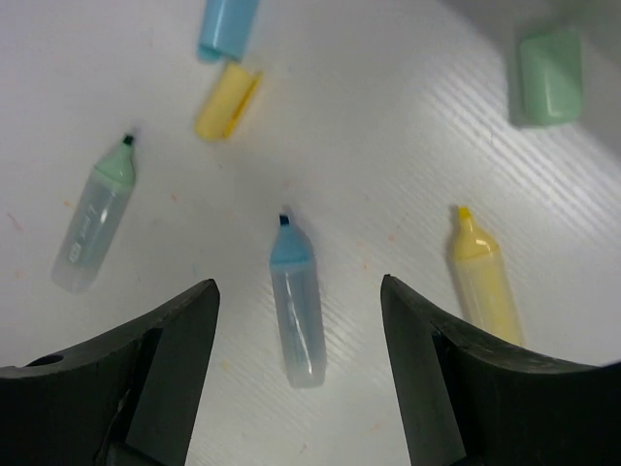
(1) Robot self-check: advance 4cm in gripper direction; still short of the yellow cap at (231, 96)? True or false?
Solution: true
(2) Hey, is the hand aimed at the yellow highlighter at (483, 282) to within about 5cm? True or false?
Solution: false
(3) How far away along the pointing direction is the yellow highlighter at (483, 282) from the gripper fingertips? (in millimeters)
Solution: roughly 28mm
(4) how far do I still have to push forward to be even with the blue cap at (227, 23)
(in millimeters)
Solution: roughly 112mm
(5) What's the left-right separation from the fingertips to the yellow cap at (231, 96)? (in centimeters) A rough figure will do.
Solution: left: 3cm
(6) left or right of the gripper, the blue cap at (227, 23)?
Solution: left
